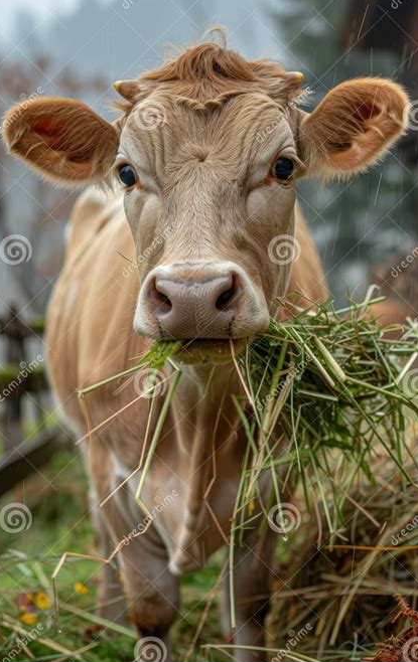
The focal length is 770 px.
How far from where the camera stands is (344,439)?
2.57 m

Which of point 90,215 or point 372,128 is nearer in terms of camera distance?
point 372,128

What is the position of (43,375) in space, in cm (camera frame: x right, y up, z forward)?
(-129, -35, 604)

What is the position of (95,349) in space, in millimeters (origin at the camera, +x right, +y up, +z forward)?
(-465, -76, 3146)

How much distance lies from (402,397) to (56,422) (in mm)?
4109

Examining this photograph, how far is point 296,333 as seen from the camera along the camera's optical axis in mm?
2316

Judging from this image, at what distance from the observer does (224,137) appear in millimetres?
2313

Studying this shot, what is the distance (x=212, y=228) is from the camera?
212 centimetres

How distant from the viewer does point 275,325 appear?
2.30 metres

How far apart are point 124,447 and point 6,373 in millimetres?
2245

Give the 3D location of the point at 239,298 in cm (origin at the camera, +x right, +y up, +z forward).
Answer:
(8, 8, 198)

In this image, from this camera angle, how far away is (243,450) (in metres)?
2.76

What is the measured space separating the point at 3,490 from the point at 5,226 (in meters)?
2.79

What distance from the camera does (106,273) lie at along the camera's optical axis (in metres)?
3.42

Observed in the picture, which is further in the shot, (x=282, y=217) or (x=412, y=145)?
(x=412, y=145)

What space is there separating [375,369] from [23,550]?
9.51ft

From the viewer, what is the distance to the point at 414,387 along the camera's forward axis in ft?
9.01

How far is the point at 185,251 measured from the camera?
2.03m

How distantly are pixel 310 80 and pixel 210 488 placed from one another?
1.58 meters

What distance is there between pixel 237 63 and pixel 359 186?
7.40m

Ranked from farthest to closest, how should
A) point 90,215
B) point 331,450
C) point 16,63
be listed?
point 16,63, point 90,215, point 331,450

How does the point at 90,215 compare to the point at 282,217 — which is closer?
the point at 282,217

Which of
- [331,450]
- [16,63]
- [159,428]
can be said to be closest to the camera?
[159,428]
